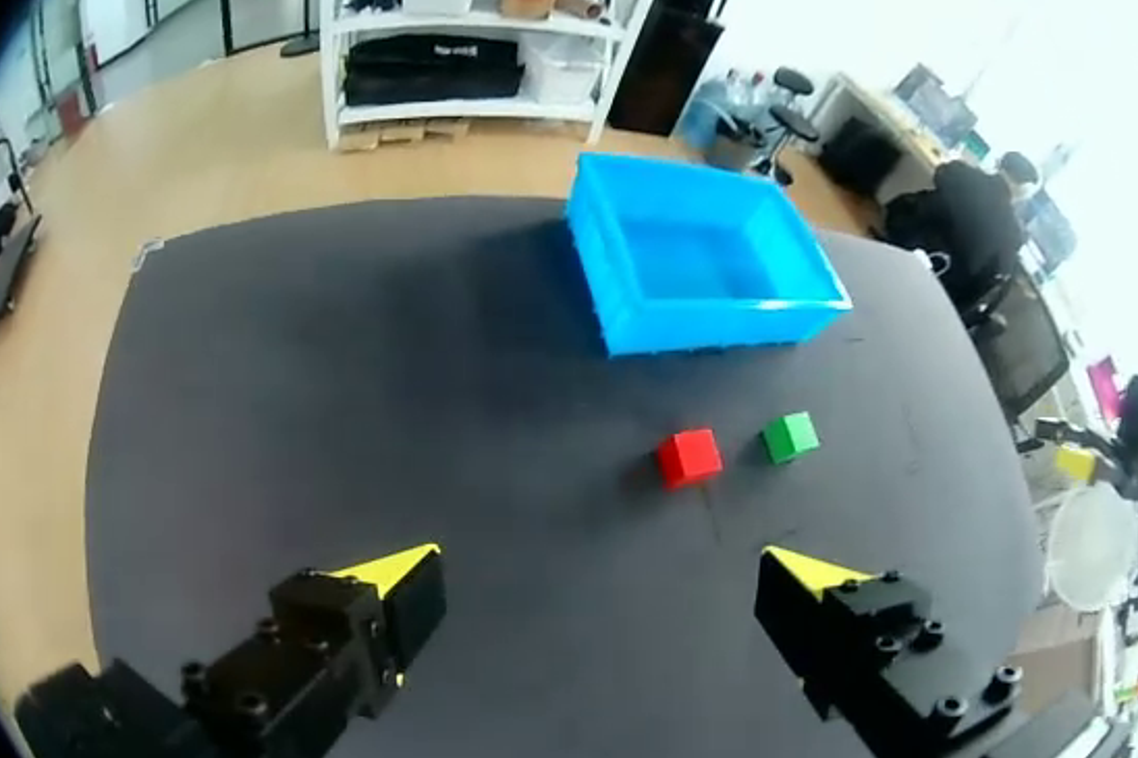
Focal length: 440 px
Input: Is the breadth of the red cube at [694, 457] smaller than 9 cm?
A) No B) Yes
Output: B)
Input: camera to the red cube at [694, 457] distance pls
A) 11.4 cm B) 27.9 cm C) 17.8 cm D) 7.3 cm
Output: B)
